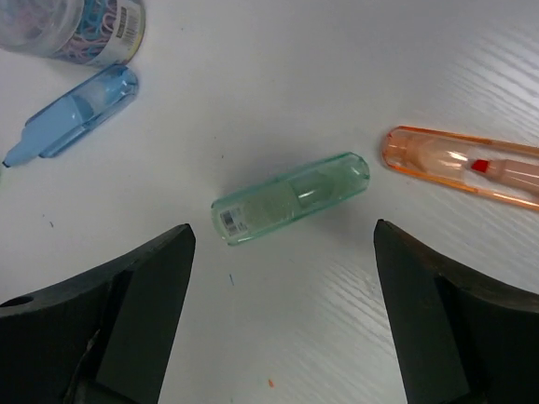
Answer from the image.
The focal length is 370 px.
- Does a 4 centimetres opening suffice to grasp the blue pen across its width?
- Yes.
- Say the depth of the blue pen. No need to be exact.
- About 22 centimetres.
